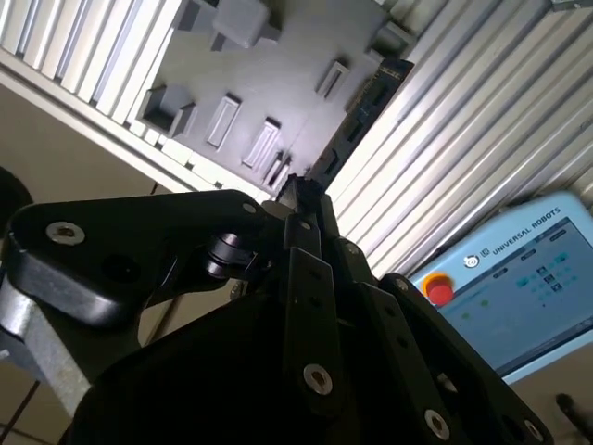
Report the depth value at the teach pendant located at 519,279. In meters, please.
About 0.424 m.
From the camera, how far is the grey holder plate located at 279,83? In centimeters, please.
36.7 cm.
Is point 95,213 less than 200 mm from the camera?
Yes.
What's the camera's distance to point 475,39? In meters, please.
Estimated at 0.346 m.
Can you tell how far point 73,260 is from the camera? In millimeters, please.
67 mm, roughly.
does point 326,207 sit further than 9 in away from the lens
No.
